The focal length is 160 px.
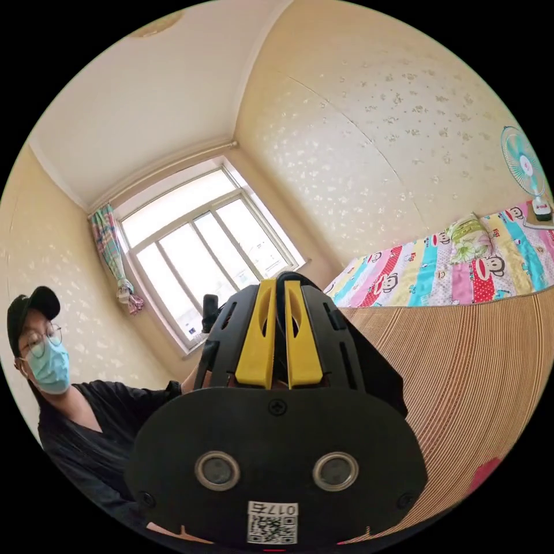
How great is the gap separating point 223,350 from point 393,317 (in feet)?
2.710

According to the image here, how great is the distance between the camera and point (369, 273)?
3.882 ft

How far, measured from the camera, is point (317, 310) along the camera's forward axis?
89 mm

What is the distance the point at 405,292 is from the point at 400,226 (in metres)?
0.712

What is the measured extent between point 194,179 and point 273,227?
146.5 centimetres

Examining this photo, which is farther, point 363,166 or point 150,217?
point 150,217

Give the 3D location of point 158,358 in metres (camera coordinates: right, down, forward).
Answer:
(-1.306, 0.827, 1.370)

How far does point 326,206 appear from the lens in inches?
61.76

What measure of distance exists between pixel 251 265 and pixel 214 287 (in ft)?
1.703

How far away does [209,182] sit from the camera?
6.683ft

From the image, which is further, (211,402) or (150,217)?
(150,217)

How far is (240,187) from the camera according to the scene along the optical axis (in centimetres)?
210.8

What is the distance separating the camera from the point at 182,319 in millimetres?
1626

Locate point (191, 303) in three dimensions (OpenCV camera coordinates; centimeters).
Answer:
(-98.6, 24.1, 169.8)

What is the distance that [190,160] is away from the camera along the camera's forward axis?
5.563ft

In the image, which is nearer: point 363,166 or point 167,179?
point 363,166

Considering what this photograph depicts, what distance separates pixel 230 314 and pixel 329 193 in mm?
1720

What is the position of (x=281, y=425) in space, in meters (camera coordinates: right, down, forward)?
(0.001, 0.044, 0.039)

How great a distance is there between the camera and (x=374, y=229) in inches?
50.90

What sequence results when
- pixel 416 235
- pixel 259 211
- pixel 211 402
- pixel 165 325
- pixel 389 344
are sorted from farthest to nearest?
pixel 259 211, pixel 165 325, pixel 416 235, pixel 389 344, pixel 211 402

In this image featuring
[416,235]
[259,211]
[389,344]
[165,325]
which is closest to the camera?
[389,344]

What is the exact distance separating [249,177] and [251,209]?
464 millimetres

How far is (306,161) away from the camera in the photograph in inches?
53.96
